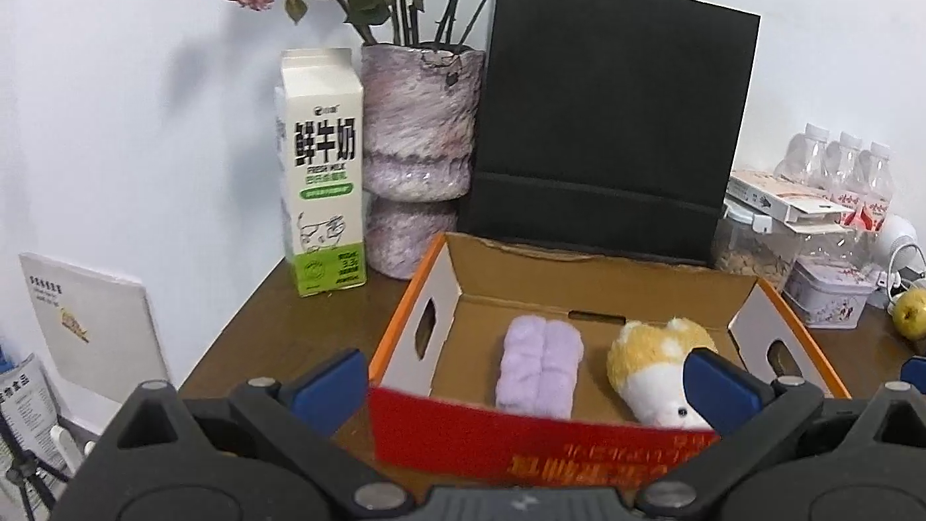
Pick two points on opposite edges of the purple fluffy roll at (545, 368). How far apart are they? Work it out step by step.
Real span ~ 5.4 cm
Endpoints: (501, 360), (577, 374)
Apparent span = sqrt((577 - 501)**2 + (374 - 360)**2) = 77 px
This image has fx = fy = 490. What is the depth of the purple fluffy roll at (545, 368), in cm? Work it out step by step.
Depth = focal length * real span / apparent span = 490 * 5.4 / 77 = 34.4 cm
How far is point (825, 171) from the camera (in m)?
0.571
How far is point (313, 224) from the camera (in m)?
0.423
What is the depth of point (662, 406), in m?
0.309
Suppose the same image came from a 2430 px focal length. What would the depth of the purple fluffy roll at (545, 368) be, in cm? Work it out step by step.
Depth = focal length * real span / apparent span = 2430 * 5.4 / 77 = 170.4 cm
